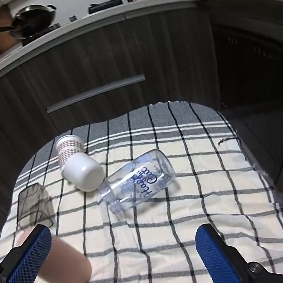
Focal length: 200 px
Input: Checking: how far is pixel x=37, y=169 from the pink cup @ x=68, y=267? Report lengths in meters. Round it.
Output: 0.37 m
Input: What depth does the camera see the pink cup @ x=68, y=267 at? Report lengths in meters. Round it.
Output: Maybe 0.21 m.
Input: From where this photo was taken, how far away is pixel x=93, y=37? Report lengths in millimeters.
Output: About 863 mm.
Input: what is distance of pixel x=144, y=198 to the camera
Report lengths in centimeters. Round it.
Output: Close to 31 cm.
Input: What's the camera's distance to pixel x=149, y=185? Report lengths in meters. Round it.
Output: Close to 0.30 m.
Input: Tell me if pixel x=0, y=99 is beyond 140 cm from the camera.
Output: No.
